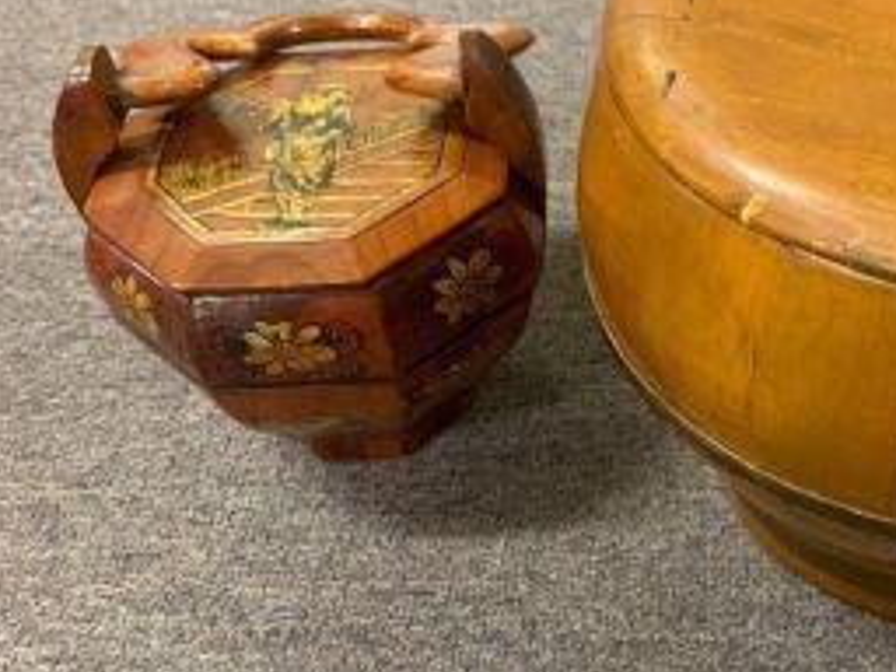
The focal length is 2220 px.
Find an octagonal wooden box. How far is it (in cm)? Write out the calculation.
Pixel: (313, 215)
Opposite edges: (57, 113), (530, 295)
Span in pixels = sqrt((530 - 57)**2 + (295 - 113)**2) = 507 px
Actual span ~ 23.5 cm
Distance = focal length * actual span / span in pixels = 2220 * 23.5 / 507 = 102.9 cm
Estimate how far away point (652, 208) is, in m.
0.884
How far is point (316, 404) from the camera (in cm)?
103.2
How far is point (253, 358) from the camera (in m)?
1.002
